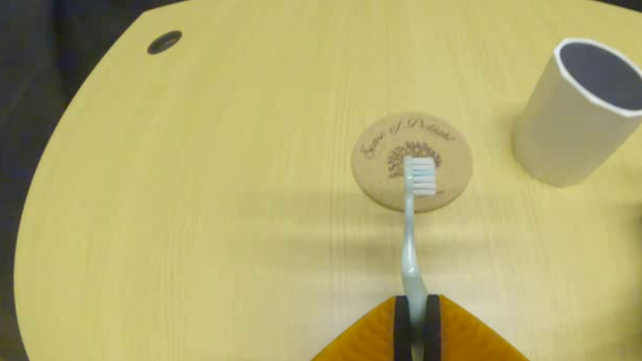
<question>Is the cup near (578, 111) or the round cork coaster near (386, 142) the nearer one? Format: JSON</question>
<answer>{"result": "cup"}</answer>
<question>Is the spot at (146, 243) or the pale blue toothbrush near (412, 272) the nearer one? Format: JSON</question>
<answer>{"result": "pale blue toothbrush near (412, 272)"}</answer>
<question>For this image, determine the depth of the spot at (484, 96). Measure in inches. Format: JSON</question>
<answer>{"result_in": 10.5}</answer>
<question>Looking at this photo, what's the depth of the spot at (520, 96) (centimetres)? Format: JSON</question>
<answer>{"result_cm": 25.9}</answer>
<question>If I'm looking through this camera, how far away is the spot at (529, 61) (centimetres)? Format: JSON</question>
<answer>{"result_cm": 28.2}</answer>
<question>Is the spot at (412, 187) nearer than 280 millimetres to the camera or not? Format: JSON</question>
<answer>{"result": true}</answer>
